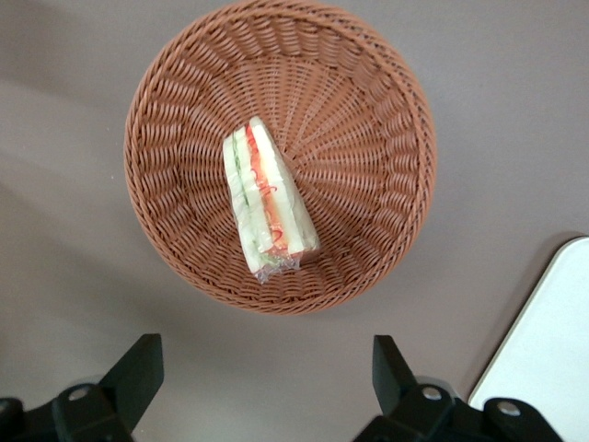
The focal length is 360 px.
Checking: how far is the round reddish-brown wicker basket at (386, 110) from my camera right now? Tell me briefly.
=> 33.4 centimeters or so.
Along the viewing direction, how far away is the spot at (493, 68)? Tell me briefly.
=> About 34.5 centimeters.
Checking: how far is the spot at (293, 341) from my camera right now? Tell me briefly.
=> Estimated at 44.2 centimeters.
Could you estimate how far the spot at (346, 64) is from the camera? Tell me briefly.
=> 32.8 centimeters, roughly.
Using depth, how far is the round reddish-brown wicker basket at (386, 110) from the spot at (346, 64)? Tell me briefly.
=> About 5.6 centimeters.
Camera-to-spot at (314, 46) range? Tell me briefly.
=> Estimated at 32.2 centimeters.
